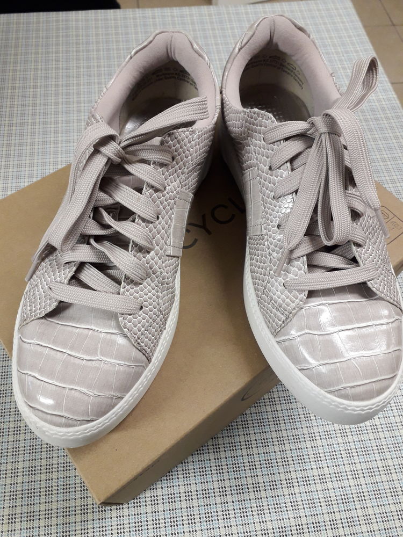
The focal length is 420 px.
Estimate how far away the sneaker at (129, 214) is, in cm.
27.9
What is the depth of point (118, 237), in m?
0.23
